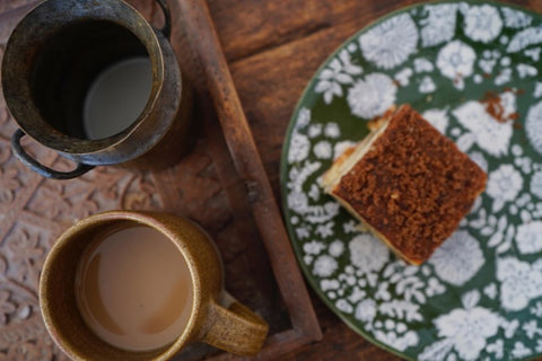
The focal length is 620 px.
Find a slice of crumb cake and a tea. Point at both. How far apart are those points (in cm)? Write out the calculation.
Slice of crumb cake: at (407, 184), depth ≈ 33.9 cm
Tea: at (133, 288), depth ≈ 32.5 cm
Gap across the image ≈ 15.6 cm
Depth gap = 33.9 - 32.5 = 1.4 cm
Total distance = √(gap across the image² + depth gap²) = √(15.6² + 1.4²) = 15.7 cm
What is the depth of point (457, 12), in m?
0.361
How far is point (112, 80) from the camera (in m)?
0.351
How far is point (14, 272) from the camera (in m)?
0.359
